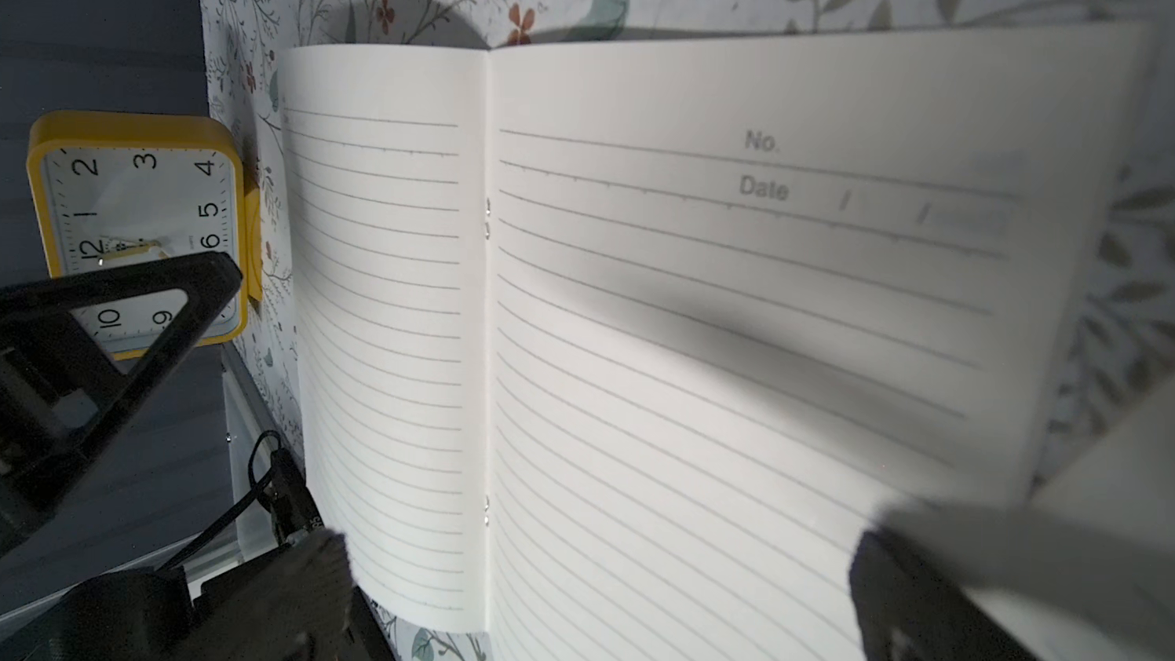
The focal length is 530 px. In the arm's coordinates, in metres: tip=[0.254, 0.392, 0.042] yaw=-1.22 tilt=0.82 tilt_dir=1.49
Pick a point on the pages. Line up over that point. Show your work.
Pages: at (693, 325)
Where the gripper would land: (712, 482)
Offset right in the picture ~ -0.006 m
Offset up in the picture ~ 0.033 m
Picture right, in the arm's axes = (cos(yaw), sin(yaw)) = (cos(-1.22), sin(-1.22)) = (0.344, -0.939)
Picture up, in the arm's axes = (-sin(yaw), cos(yaw)) = (0.939, 0.344)
Move = offset right * picture right + offset up * picture up = -0.006 * (0.344, -0.939) + 0.033 * (0.939, 0.344) = (0.029, 0.017) m
Goal = tip + move = (0.254, 0.392) + (0.029, 0.017) = (0.283, 0.409) m
Distance to move = sqrt(0.029**2 + 0.017**2) = 0.034 m
Already lined up (within 0.02 m)? 0.034 >= 0.02, so no
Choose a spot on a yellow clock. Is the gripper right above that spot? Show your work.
Yellow clock: at (136, 229)
Where the gripper would land: (712, 482)
Offset right in the picture ~ -0.379 m
Offset up in the picture ~ 0.028 m
Picture right, in the arm's axes = (cos(yaw), sin(yaw)) = (cos(-1.22), sin(-1.22)) = (0.344, -0.939)
Picture up, in the arm's axes = (-sin(yaw), cos(yaw)) = (0.939, 0.344)
Move = offset right * picture right + offset up * picture up = -0.379 * (0.344, -0.939) + 0.028 * (0.939, 0.344) = (-0.104, 0.366) m
Goal = tip + move = (0.254, 0.392) + (-0.104, 0.366) = (0.150, 0.758) m
Distance to move = sqrt((-0.104)**2 + 0.366**2) = 0.380 m
Lined up (within 0.02 m)? 0.380 >= 0.02, so no
